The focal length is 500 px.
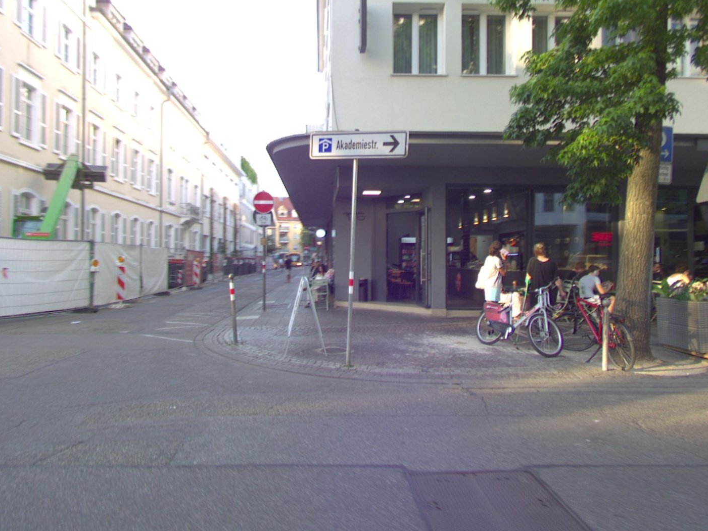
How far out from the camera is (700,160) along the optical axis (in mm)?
11696

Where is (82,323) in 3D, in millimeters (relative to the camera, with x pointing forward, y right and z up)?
(11537, -6397, -1320)

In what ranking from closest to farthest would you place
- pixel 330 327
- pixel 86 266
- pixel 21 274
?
pixel 330 327
pixel 21 274
pixel 86 266

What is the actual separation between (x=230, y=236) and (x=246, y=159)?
17.0 m

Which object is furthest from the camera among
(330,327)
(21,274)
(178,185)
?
(178,185)

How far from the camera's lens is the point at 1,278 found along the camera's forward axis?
11.0 metres

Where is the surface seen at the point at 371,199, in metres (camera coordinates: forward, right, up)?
(13.91, 0.47, 1.76)

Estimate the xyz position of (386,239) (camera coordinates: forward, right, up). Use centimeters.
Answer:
(1360, 86, 68)

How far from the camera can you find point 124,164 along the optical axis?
90.9 ft

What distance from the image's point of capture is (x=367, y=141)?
680cm

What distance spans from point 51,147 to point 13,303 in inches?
448

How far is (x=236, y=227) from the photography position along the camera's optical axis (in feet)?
216

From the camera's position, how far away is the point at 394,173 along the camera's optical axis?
11.7 m

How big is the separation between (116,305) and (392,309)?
27.8ft

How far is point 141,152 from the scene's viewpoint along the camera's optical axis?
30.7 m

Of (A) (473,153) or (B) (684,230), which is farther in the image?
(B) (684,230)

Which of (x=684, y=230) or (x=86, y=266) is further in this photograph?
(x=684, y=230)

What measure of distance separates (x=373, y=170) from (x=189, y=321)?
561 centimetres

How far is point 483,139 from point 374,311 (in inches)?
193

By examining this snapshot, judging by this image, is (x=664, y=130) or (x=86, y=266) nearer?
(x=664, y=130)

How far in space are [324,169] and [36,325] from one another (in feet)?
24.9

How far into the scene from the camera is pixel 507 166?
11952 millimetres

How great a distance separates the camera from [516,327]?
26.8 feet
